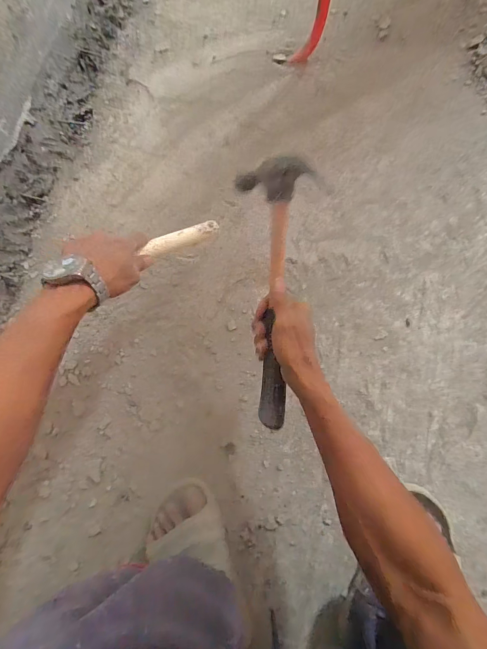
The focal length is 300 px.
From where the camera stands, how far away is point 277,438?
49.5 cm

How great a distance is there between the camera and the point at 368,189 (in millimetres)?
552

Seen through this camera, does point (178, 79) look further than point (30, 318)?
Yes

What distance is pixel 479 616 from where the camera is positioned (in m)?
0.234

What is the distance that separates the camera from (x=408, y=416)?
501 millimetres

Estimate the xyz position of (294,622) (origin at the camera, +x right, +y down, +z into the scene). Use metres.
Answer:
(0.076, 0.444, 0.448)

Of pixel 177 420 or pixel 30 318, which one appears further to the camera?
pixel 177 420

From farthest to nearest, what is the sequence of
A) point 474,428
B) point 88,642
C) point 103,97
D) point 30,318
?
point 103,97, point 474,428, point 30,318, point 88,642

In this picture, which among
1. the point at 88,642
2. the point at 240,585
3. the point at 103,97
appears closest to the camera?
the point at 88,642

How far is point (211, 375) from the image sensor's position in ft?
1.695

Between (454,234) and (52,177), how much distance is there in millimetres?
740

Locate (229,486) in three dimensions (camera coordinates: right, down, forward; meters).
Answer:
(-0.023, 0.259, 0.480)

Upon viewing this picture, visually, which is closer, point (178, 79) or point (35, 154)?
point (35, 154)

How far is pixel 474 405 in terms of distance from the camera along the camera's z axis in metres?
0.496

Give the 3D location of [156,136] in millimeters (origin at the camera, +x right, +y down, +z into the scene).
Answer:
(-170, -365, 587)

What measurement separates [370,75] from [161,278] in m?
0.572

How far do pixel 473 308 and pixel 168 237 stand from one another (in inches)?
20.43

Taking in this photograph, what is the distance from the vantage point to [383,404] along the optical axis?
1.652ft

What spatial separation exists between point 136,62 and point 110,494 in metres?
0.814

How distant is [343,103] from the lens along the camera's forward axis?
58.6 cm

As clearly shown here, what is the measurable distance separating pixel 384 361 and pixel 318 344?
116mm

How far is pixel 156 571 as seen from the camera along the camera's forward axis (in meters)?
0.304

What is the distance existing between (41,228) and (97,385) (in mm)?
307
